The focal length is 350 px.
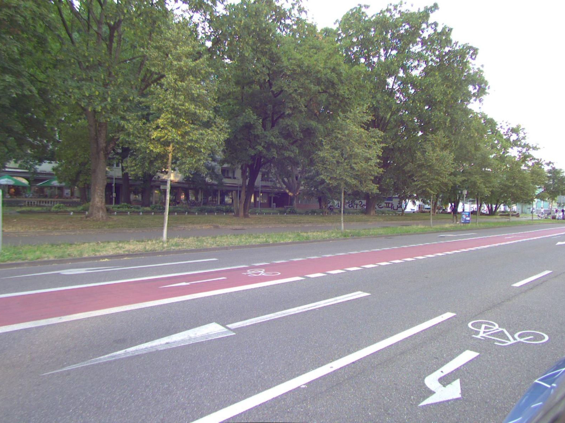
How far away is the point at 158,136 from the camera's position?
38.5 feet

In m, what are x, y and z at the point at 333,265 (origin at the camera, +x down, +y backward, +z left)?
(1.32, -9.02, -1.30)

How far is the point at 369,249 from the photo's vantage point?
41.7 ft

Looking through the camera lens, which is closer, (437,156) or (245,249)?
(245,249)

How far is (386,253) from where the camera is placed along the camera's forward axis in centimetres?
1151

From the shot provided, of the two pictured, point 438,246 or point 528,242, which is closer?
point 438,246

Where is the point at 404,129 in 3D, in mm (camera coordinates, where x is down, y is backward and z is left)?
(-5909, -26510, -9002)

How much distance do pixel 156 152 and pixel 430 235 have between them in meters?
15.4

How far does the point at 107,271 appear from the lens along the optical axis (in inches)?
305

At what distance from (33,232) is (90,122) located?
6758mm

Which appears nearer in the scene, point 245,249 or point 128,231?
point 245,249

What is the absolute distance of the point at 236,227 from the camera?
1947 centimetres

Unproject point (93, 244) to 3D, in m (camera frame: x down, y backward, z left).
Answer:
(1.07, -11.47, 6.35)

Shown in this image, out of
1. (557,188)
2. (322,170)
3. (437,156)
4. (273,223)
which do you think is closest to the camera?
(322,170)

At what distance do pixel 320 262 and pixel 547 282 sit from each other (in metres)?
4.84

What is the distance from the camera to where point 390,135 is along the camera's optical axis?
87.9 ft

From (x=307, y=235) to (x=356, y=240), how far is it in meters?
2.32

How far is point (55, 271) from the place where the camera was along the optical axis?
7.63m

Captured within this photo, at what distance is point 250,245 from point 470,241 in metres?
10.4

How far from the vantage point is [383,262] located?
31.9ft

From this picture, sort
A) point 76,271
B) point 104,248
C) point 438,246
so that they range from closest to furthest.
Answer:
point 76,271 < point 104,248 < point 438,246

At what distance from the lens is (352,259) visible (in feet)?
32.7

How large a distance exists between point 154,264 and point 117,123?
19.1ft
